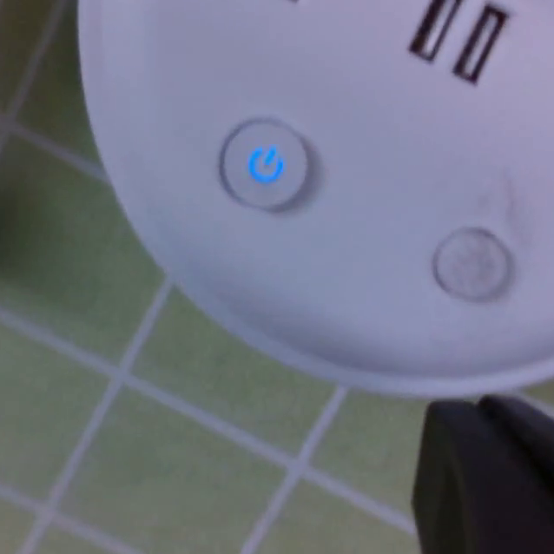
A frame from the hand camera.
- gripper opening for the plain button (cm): 1.5
